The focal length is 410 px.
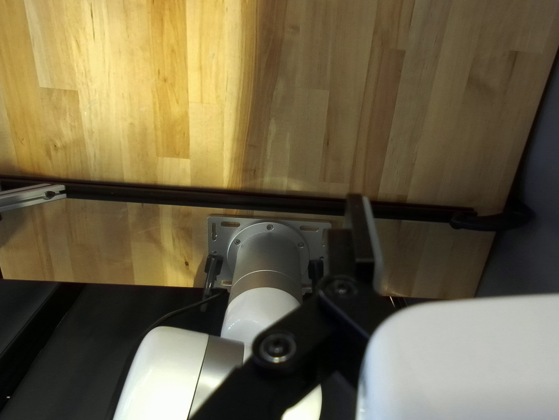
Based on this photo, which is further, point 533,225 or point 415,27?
point 533,225

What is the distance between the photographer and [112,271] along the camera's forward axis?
0.664 m

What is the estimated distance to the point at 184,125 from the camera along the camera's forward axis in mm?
566

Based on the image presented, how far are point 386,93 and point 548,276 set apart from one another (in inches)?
12.87

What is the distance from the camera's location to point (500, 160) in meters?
0.587

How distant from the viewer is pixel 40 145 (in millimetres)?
578

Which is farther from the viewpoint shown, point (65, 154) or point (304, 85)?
point (65, 154)

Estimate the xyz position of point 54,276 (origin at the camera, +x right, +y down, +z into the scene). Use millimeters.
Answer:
(-351, 105, 668)

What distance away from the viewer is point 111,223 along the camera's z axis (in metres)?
0.628

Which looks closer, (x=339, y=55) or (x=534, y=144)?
(x=339, y=55)

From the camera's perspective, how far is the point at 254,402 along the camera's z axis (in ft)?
0.277

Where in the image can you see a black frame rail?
(198, 195)

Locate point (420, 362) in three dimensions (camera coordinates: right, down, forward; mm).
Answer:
(23, 25, 65)

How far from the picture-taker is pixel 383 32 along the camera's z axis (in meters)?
0.516

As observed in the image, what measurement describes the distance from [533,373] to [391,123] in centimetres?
53.6

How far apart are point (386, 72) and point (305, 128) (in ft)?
0.426

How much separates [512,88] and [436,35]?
13.4 cm

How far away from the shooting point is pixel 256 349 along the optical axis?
91 millimetres
